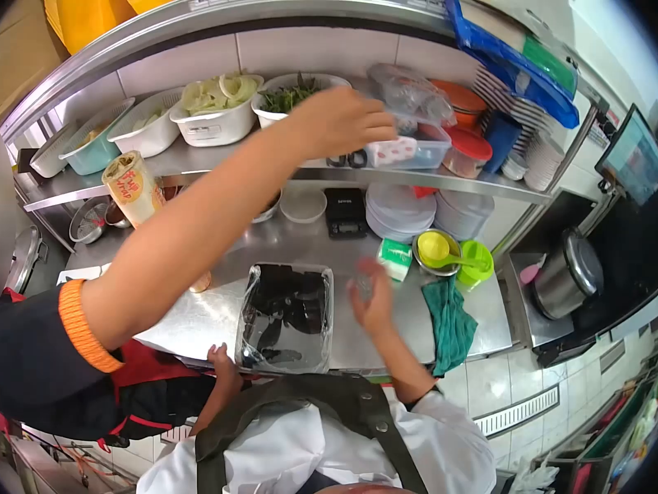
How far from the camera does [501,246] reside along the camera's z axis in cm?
74.1

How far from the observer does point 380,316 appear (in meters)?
0.409

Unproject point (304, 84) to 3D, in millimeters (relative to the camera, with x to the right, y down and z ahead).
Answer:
(-52, -380, 505)

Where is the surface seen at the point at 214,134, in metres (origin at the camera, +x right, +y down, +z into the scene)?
(-0.230, -0.229, 0.440)

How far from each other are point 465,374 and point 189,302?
157.8cm

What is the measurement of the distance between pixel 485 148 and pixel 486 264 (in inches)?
14.94

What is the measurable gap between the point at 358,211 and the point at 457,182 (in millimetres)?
352

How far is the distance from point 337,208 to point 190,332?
618 millimetres

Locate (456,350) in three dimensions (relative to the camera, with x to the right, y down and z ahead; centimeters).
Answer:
(36.3, 28.8, 61.2)

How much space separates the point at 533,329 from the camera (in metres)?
0.994

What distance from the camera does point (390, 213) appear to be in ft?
2.443

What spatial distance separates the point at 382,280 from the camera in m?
0.412

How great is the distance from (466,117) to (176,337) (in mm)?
968

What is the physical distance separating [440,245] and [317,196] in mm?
436

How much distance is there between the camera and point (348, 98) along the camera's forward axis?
0.846 feet

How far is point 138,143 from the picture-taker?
1.335 ft

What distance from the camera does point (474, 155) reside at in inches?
16.46

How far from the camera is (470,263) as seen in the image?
71.2cm
